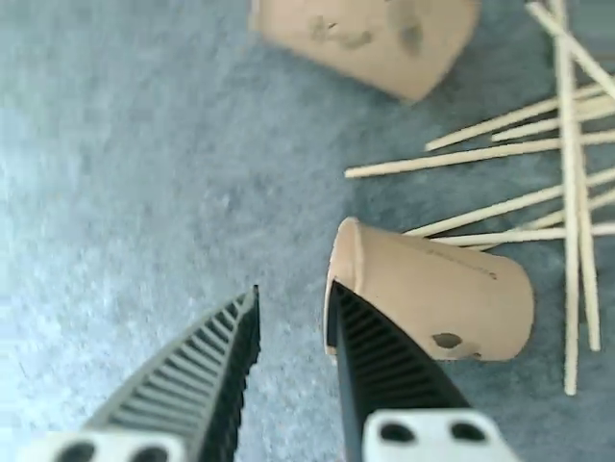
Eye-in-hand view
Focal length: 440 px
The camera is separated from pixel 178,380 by 4 in.
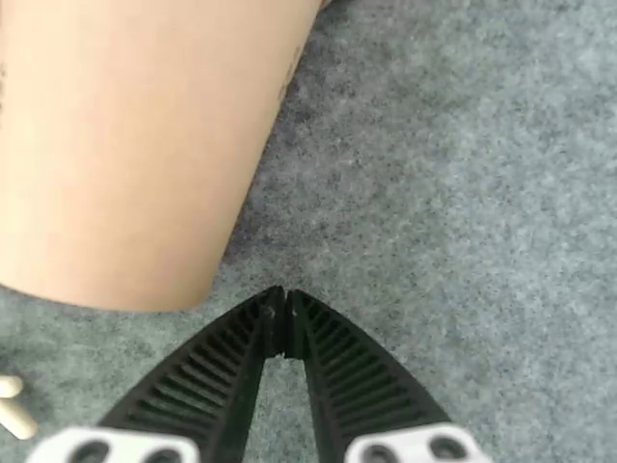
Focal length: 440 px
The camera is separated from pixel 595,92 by 6 in.
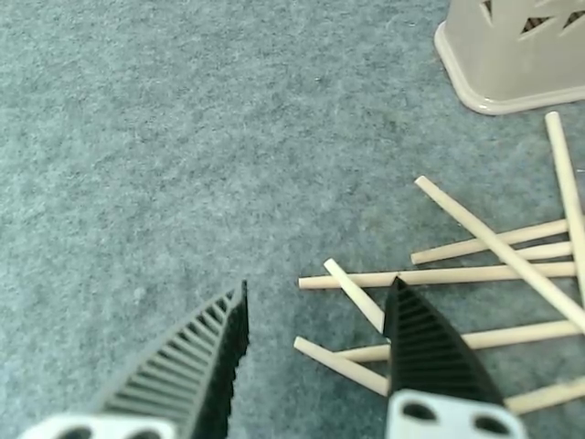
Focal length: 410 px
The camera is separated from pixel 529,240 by 6 in.
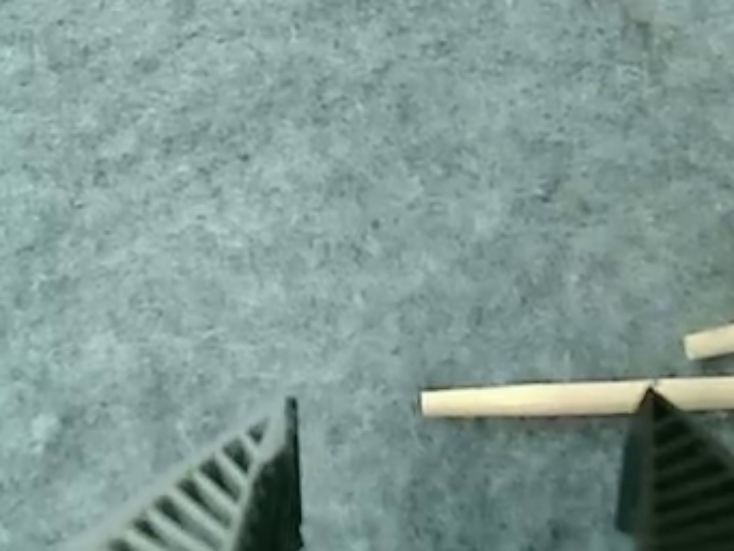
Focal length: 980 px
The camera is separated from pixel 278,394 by 6 in.
